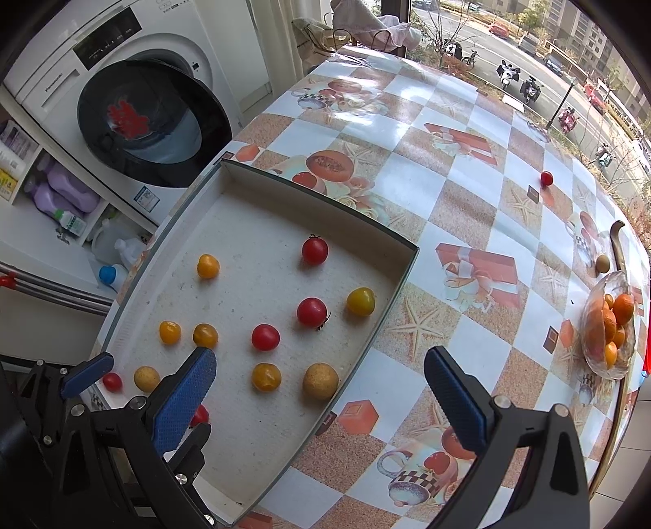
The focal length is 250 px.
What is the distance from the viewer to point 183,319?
0.211 metres

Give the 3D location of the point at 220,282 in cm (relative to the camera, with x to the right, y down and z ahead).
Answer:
(-9.0, 0.4, 21.7)

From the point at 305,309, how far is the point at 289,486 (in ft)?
0.532

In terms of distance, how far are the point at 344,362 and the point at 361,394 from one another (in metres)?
0.030

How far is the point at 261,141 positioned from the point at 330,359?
0.846ft

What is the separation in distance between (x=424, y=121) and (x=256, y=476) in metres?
0.434

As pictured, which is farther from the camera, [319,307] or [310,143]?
[310,143]

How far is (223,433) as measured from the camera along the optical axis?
0.178m

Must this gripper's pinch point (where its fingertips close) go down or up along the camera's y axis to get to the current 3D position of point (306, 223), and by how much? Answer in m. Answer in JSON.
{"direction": "up", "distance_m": 0.087}

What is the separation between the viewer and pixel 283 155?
0.258 meters

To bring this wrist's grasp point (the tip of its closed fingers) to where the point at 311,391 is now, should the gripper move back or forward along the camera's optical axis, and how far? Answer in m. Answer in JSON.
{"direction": "forward", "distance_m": 0.035}

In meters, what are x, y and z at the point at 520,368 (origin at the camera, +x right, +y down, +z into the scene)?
(0.191, 0.086, 0.168)

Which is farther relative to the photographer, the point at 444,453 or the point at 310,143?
the point at 310,143

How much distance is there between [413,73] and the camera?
284 mm

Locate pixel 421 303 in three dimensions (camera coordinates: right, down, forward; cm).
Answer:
(8.7, 2.2, 19.8)

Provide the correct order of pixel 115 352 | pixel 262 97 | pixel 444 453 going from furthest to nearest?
1. pixel 262 97
2. pixel 115 352
3. pixel 444 453

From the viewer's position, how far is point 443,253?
0.208 meters

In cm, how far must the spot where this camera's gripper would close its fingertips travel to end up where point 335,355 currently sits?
6.8

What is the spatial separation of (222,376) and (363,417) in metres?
0.123

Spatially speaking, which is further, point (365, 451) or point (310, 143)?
point (310, 143)

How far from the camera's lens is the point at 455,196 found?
0.222 m

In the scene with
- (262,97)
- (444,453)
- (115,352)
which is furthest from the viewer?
(262,97)

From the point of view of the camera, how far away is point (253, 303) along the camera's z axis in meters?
0.208

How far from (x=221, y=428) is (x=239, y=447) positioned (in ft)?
0.074

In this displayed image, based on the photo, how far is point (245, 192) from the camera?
0.245 metres

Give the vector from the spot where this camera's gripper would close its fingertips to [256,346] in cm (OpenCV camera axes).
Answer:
(-5.0, 1.6, 5.5)

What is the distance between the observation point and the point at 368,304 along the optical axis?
188mm
